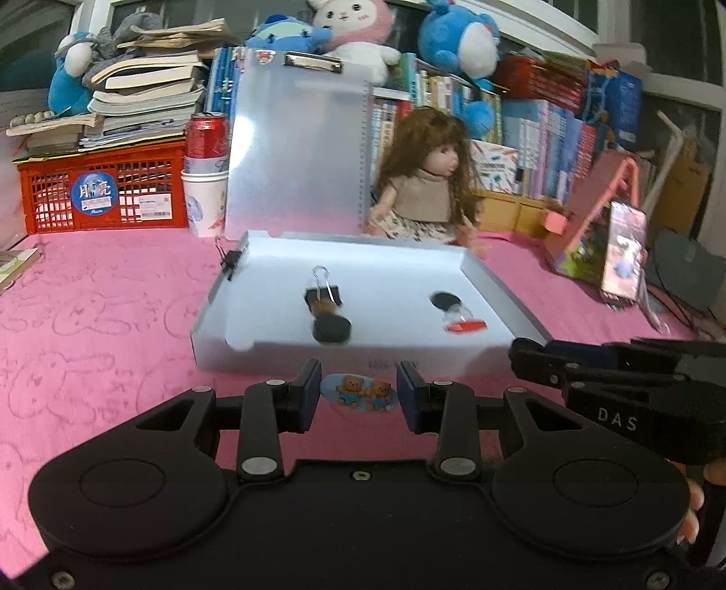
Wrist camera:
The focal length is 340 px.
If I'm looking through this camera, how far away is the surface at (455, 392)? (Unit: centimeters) 9 centimeters
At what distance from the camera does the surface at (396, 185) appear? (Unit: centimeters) 53 centimeters
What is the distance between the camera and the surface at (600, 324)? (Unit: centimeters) 38 centimeters
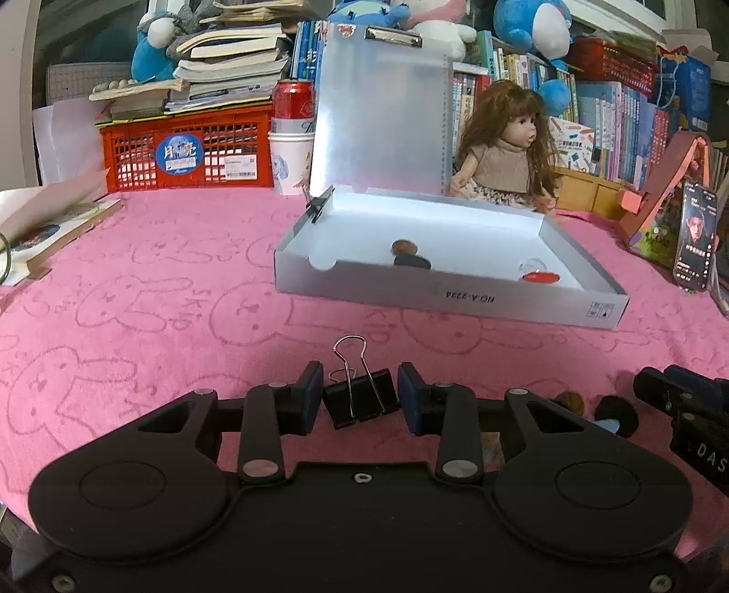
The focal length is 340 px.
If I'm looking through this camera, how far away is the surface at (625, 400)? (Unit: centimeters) 17 centimeters
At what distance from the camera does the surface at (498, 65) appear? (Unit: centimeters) 53 centimeters
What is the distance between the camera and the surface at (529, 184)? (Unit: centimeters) 50 centimeters
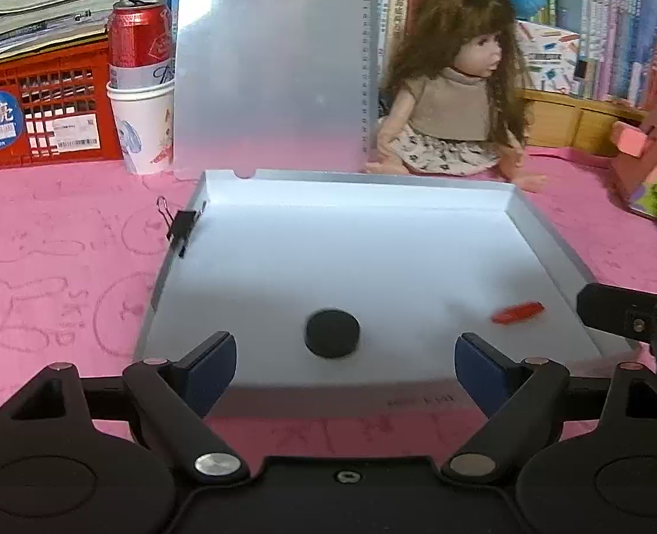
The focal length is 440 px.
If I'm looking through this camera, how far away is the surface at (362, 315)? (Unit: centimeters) 29 centimeters
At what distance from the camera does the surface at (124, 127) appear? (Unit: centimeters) 40 centimeters
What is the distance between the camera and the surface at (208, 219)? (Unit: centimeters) 36 centimeters
